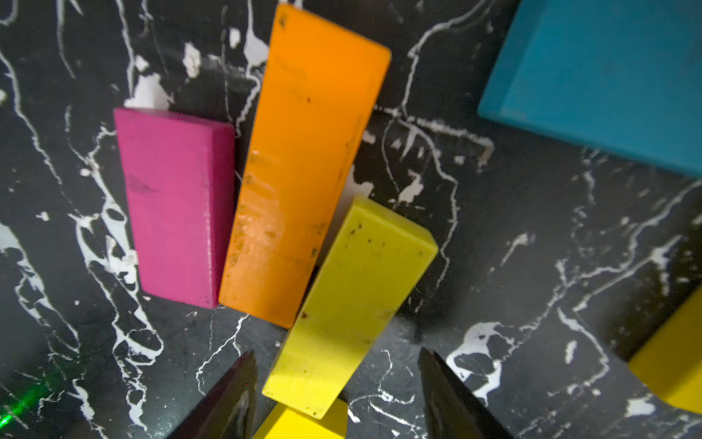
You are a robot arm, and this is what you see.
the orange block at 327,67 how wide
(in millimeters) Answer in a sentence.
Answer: The orange block at 327,67 measures 28 mm across.
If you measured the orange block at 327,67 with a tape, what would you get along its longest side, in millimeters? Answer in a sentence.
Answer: In the real world, the longest dimension of the orange block at 327,67 is about 87 mm.
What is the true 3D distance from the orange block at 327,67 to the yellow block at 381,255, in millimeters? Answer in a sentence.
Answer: The yellow block at 381,255 lies at a distance from the orange block at 327,67 of about 50 mm.
